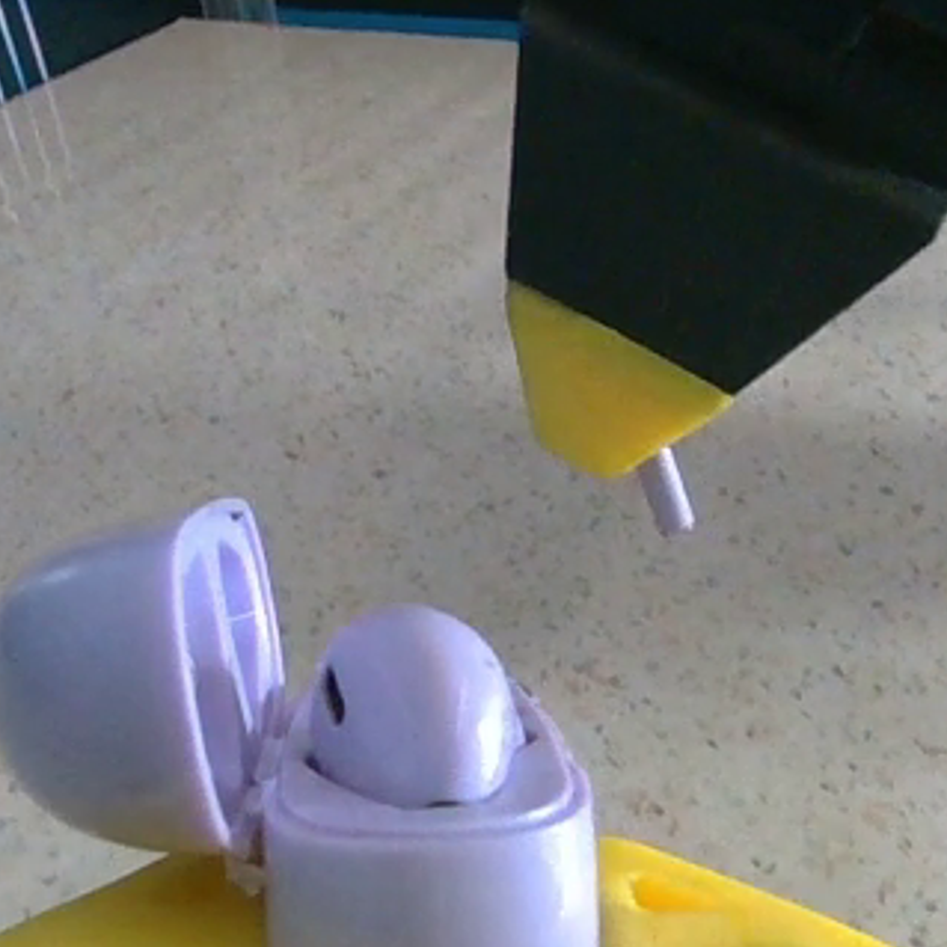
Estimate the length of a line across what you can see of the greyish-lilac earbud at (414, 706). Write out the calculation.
True size: about 1.3 cm
Opposite edges: (318, 685), (524, 731)
Size in pixels = sqrt((524 - 318)^2 + (731 - 685)^2) = 211 px
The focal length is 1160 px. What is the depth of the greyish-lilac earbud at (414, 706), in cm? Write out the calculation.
Distance from the camera = focal length * true size / size in pixels = 1160 * 1.3 / 211 = 7.1 cm
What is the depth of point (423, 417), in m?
0.37
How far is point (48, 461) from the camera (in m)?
0.38
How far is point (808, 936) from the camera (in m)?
0.07
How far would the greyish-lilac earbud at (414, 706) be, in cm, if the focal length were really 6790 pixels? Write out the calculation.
Distance from the camera = focal length * true size / size in pixels = 6790 * 1.3 / 211 = 41.8 cm
